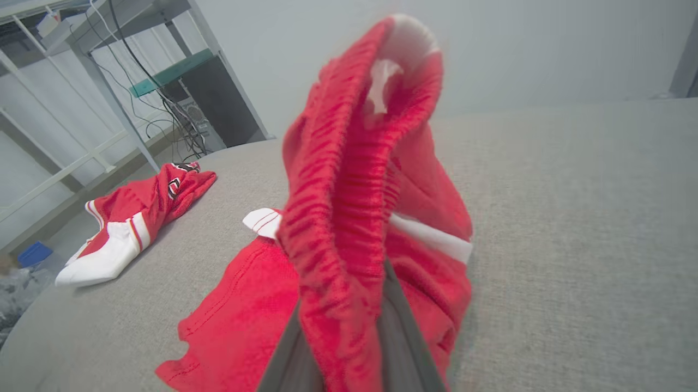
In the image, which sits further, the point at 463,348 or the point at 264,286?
the point at 264,286

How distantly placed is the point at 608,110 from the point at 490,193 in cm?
16.9

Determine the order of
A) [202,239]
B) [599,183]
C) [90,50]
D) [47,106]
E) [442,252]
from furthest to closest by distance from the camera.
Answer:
[47,106] > [90,50] > [202,239] > [599,183] > [442,252]

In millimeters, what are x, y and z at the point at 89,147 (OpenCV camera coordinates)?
(-1541, -283, 1549)

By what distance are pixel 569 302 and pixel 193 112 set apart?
1.27 m

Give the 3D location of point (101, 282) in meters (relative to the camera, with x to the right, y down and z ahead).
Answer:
(-0.291, 0.104, 0.308)

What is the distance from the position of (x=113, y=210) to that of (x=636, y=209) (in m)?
0.54

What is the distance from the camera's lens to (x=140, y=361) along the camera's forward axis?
203 millimetres

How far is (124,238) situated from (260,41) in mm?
528

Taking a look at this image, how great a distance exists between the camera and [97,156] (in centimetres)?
156.9

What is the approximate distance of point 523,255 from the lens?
161 millimetres

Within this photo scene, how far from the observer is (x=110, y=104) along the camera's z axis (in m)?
1.11

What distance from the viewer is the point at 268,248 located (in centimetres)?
22.2

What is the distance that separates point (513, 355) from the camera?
0.13m

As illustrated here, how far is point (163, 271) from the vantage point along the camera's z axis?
0.896 ft

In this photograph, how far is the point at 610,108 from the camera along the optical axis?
25.1 centimetres

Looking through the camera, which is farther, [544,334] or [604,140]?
[604,140]

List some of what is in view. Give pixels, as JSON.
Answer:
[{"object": "waistband", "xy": [349, 163]}]
